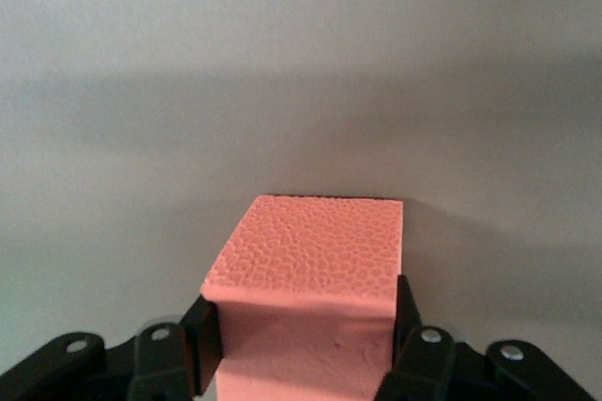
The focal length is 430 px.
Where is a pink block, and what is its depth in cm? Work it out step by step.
Position in the image: (301, 283)
Edge pixels: (211, 300), (394, 307)
Span in the image = sqrt((394 - 211)^2 + (307 - 300)^2) = 183 px
Real span: about 5.3 cm
Distance from the camera = focal length * real span / span in the image = 430 * 5.3 / 183 = 12.5 cm
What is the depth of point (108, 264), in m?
0.20
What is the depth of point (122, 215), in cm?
18.9
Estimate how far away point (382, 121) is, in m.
0.16
